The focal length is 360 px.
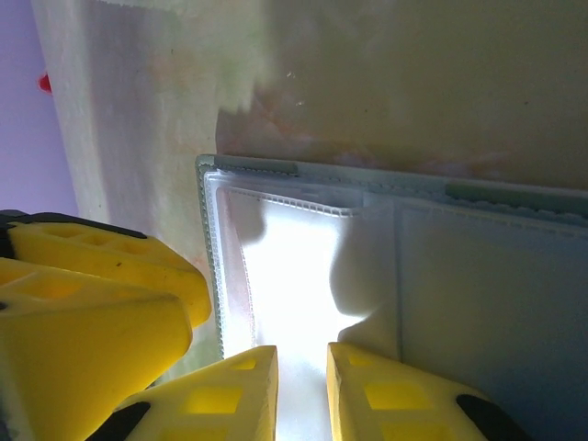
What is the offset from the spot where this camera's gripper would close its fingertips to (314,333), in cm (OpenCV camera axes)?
(0.3, -0.4, 1.0)

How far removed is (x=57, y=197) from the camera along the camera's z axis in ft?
1.873

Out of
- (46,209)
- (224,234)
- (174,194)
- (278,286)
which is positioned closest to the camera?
(278,286)

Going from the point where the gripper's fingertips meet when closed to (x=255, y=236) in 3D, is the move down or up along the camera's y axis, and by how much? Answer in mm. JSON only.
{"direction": "up", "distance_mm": 31}

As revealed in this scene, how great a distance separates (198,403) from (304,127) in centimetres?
7.0

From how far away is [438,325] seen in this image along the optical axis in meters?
0.072

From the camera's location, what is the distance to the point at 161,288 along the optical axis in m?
0.107

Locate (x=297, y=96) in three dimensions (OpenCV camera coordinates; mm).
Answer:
(0, -33, 95)

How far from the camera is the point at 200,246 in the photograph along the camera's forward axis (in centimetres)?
17.2

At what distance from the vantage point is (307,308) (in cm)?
10.3

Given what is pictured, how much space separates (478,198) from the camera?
6.2cm

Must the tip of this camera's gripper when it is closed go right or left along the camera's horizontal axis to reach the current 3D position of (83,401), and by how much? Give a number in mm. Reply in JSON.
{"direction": "left", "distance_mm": 46}

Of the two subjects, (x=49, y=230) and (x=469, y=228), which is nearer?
(x=469, y=228)

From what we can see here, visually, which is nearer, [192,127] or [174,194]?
[192,127]

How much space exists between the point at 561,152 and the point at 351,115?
42mm

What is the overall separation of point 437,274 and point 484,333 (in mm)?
13

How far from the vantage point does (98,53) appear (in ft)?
0.792

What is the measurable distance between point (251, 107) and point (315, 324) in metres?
0.069

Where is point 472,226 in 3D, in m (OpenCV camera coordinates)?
(0.031, 0.001, 0.062)

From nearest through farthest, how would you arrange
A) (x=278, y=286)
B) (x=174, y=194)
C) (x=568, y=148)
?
(x=568, y=148) → (x=278, y=286) → (x=174, y=194)

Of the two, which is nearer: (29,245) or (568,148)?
(568,148)

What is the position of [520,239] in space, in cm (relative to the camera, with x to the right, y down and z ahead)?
(3.6, 0.3, 5.7)

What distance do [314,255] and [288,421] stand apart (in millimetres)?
78

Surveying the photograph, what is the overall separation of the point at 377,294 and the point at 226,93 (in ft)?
0.279

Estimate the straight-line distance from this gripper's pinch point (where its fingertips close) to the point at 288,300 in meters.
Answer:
0.021

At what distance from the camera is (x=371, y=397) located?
7.1 centimetres

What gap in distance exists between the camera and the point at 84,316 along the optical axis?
0.073m
